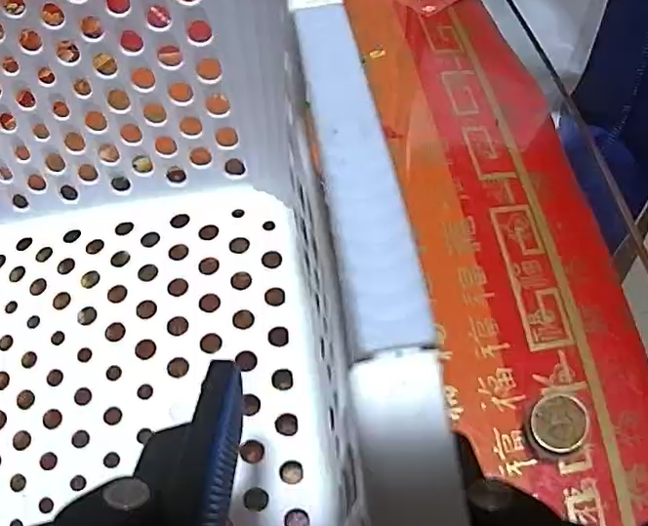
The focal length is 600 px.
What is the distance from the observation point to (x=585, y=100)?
1.616 feet

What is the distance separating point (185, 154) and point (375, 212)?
0.506 feet

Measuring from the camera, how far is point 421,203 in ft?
0.801

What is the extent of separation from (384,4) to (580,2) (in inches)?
8.61

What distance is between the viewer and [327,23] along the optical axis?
0.361 ft

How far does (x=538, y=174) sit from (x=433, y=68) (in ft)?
0.268

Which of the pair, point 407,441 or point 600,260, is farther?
point 600,260

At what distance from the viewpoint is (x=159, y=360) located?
0.664 feet

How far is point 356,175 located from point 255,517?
0.425 feet

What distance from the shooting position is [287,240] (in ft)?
0.738

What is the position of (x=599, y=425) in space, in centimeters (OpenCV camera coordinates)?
(9.6, 5.8, 18.9)

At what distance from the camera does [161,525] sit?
0.082 metres

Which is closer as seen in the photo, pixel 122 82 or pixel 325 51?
pixel 325 51

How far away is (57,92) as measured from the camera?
19.5cm

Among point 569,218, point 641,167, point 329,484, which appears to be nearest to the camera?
point 329,484

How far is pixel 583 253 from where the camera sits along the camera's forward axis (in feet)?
0.745

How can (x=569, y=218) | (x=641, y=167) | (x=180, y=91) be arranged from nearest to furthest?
(x=180, y=91), (x=569, y=218), (x=641, y=167)

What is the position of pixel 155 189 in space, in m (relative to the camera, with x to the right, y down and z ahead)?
(-0.067, -0.029, 0.233)

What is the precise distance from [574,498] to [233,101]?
180mm

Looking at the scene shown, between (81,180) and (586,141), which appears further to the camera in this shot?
(586,141)

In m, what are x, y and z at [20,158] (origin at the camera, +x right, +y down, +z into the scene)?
(-0.120, -0.040, 0.215)

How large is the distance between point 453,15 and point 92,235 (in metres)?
0.229

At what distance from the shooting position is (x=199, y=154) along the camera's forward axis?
0.232 meters
